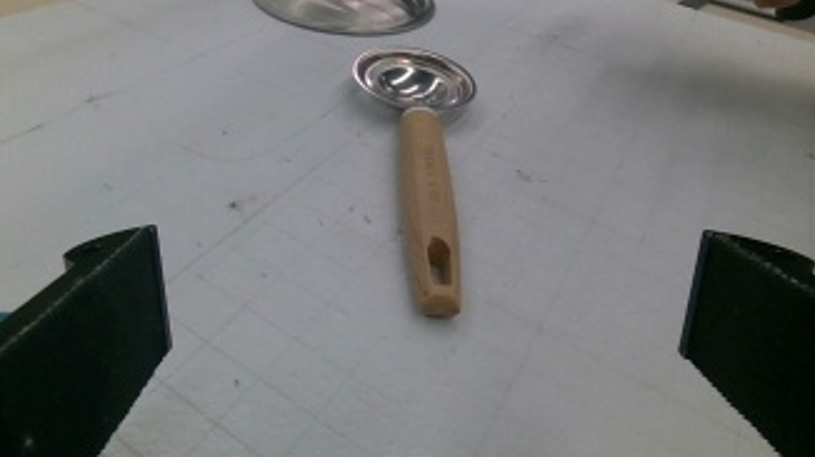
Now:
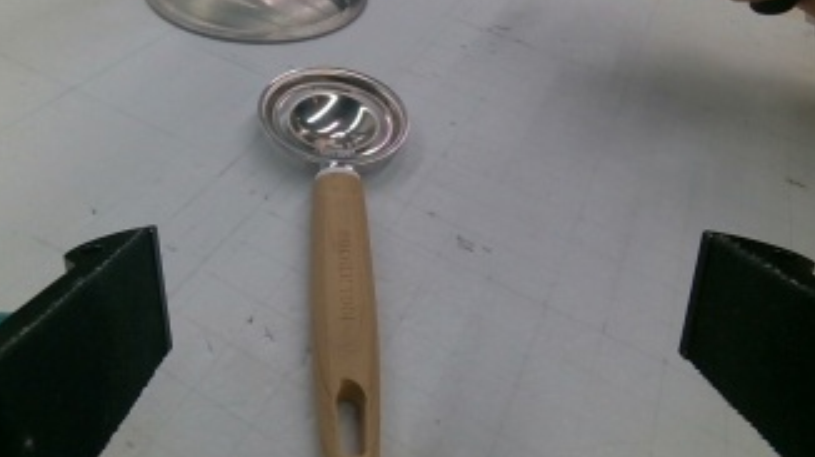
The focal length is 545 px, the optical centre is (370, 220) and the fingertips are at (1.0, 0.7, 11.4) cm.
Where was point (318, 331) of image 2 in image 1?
[410, 211]
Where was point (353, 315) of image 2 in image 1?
[438, 199]
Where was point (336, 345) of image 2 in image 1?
[426, 215]
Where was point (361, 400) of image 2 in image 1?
[444, 258]
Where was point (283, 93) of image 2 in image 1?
[372, 63]
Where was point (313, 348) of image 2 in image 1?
[404, 228]
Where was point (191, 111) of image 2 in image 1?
[295, 75]
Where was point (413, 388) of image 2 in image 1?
[484, 261]
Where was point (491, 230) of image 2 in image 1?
[545, 169]
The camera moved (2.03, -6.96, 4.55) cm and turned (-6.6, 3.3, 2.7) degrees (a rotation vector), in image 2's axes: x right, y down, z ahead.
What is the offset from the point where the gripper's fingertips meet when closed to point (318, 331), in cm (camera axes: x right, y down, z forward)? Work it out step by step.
Match in image 1: (410, 211)
Lens distortion: small
Corrected for the turn = (410, 211) rotated by (6.6, -3.3, -2.7) degrees = (377, 147)
Parallax in y = 147 - 331 = -184 px
Pixels from centre = 147 - 220 = -73 px
Depth = (focal length * move down - pixels from centre * move ahead) / parallax = (545 * (-6.96) - (-73) * 4.55) / (-184) = (-3793.2 - (-332.15)) / (-184) = -3461.05 / (-184) = 18.8 cm
Right of the camera = (x - centre x) * depth / focal length = (318 - 370) * 18.8 / 545 = -1.8 cm
Down from the camera = (y - centre y) * depth / focal length = (331 - 220) * 18.8 / 545 = 3.8 cm
Offset = (right, down, depth) - fingertips = (-1.8, 3.8, 18.8) - (1.0, 0.7, 11.4) = (-2.8, 3.1, 7.4) cm
Between the fingers? no
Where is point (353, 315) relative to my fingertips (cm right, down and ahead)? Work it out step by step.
Match in image 1: (438, 199)
Lens distortion: small
Corrected for the turn = (438, 199) rotated by (6.6, -3.3, -2.7) degrees = (404, 133)
Parallax in y = 133 - 315 = -182 px
Pixels from centre = 133 - 220 = -87 px
Depth = (focal length * move down - pixels from centre * move ahead) / parallax = (545 * (-6.96) - (-87) * 4.55) / (-182) = (-3793.2 - (-395.85)) / (-182) = -3397.35 / (-182) = 18.7 cm
Right of the camera = (x - centre x) * depth / focal length = (353 - 370) * 18.7 / 545 = -0.6 cm
Down from the camera = (y - centre y) * depth / focal length = (315 - 220) * 18.7 / 545 = 3.3 cm
Offset = (right, down, depth) - fingertips = (-0.6, 3.3, 18.7) - (1.0, 0.7, 11.4) = (-1.6, 2.6, 7.3) cm
Between the fingers? no
